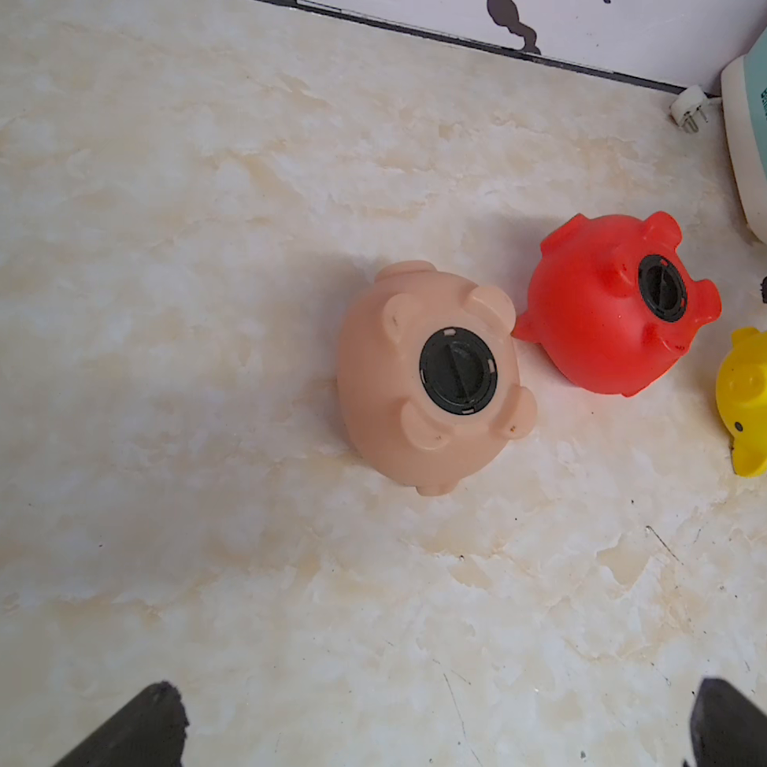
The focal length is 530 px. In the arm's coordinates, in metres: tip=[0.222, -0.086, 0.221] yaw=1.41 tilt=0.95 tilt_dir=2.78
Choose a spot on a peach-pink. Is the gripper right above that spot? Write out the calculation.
Peach-pink: pixel (431, 379)
Where the gripper would land: (328, 700)
Error right in the picture: about 0.031 m
Error up in the picture: about 0.134 m
Picture right, in the arm's axes = (cos(yaw), sin(yaw)) = (cos(1.41), sin(1.41)) = (0.160, 0.987)
Picture up, in the arm's axes = (-sin(yaw), cos(yaw)) = (-0.987, 0.160)
Move = error right * picture right + error up * picture up = 0.031 * (0.160, 0.987) + 0.134 * (-0.987, 0.160) = (-0.127, 0.052) m
Goal = tip + move = (0.222, -0.086) + (-0.127, 0.052) = (0.095, -0.034) m
Distance to move = sqrt((-0.127)^2 + 0.052^2) = 0.137 m
Lined up (within 0.02 m)? 0.137 >= 0.02, so no
